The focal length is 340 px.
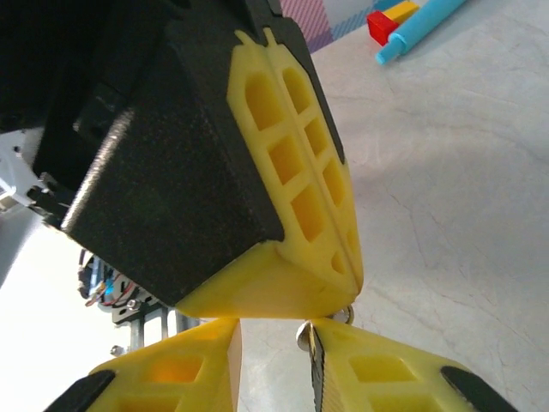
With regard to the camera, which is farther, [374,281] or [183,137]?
[374,281]

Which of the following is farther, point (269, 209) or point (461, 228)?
point (461, 228)

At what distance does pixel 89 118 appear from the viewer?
0.215 ft

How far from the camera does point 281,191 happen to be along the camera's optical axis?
61 millimetres

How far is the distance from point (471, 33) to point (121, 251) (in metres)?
0.520

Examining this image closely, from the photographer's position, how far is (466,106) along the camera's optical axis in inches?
14.41

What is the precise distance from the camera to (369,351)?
0.070m

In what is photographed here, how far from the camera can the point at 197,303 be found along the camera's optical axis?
7.1 centimetres

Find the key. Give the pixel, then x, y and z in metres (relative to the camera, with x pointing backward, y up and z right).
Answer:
(347, 316), at (-0.090, -0.029, 0.021)

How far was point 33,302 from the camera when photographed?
477 mm

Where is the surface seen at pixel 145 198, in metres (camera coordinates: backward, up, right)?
(-0.062, 0.002, -0.023)

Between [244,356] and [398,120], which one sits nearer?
[244,356]

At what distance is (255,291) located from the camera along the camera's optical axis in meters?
0.067

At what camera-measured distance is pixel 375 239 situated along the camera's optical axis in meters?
0.316

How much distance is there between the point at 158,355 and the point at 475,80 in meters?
0.442

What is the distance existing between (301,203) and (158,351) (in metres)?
0.044

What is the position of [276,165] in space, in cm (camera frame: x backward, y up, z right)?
(-6.8, 0.8, 0.1)

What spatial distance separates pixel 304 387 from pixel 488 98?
13.64 inches
